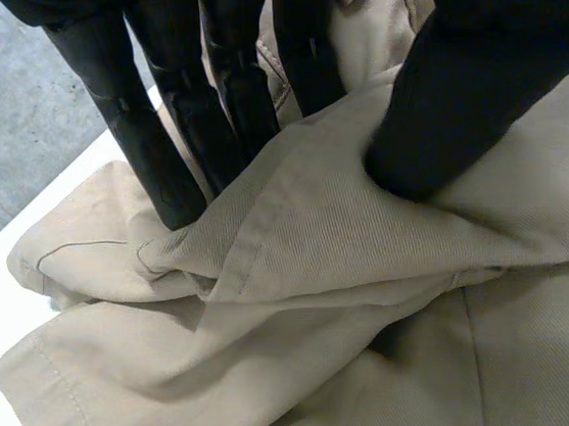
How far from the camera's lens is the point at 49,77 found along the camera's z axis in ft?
2.006

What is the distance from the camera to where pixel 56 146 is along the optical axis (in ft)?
2.040

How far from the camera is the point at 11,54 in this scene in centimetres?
57.6

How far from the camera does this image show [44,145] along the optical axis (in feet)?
2.004

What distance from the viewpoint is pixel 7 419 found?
0.233m

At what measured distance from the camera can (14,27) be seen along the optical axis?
0.578 m

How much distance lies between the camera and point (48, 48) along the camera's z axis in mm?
609
